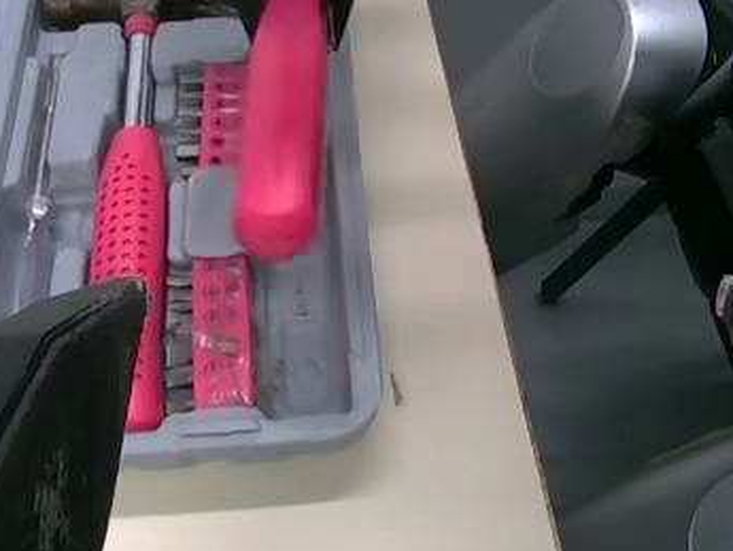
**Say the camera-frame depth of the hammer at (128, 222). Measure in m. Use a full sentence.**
The distance from the camera to the hammer at (128, 222) is 0.242 metres.

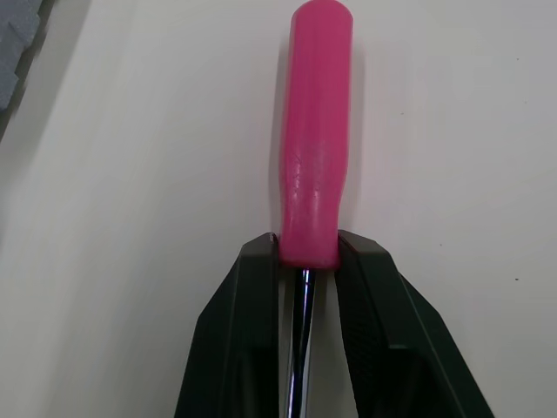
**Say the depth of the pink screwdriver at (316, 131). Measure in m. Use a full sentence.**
The distance from the camera to the pink screwdriver at (316, 131) is 0.091 metres.

